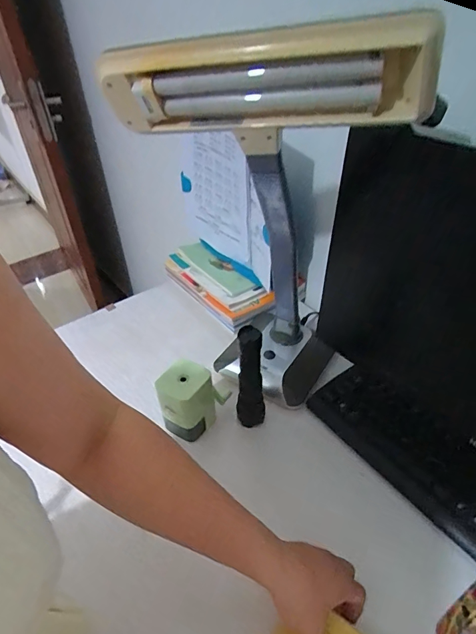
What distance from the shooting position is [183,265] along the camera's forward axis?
873mm

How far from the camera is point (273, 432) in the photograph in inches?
24.31

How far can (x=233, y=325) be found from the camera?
76.7 centimetres

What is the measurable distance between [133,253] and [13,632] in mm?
1492

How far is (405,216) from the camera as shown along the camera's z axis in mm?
577

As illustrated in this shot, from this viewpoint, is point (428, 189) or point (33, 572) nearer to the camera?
point (33, 572)

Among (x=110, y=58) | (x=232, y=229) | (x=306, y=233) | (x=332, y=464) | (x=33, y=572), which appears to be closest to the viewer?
(x=33, y=572)

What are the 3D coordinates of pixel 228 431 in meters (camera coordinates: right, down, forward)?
(-0.014, 0.171, 0.615)

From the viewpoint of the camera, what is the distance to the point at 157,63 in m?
0.367

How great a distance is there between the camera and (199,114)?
15.99 inches

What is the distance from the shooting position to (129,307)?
85.0 cm

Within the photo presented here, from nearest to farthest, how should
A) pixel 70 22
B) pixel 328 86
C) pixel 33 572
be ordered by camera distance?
1. pixel 33 572
2. pixel 328 86
3. pixel 70 22

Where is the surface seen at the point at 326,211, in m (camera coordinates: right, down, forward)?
(0.143, -0.170, 0.667)

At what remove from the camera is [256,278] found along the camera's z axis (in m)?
0.811

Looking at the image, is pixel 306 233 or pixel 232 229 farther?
pixel 232 229

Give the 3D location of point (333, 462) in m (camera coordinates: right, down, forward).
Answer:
(0.133, 0.203, 0.576)

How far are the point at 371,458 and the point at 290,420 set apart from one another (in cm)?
12.8

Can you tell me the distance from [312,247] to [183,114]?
387mm

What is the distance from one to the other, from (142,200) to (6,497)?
43.98 inches

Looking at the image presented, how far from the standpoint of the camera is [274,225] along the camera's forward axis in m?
0.536

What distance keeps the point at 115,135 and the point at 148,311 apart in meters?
0.670

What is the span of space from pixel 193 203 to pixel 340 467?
1.919 feet

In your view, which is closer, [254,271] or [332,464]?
[332,464]
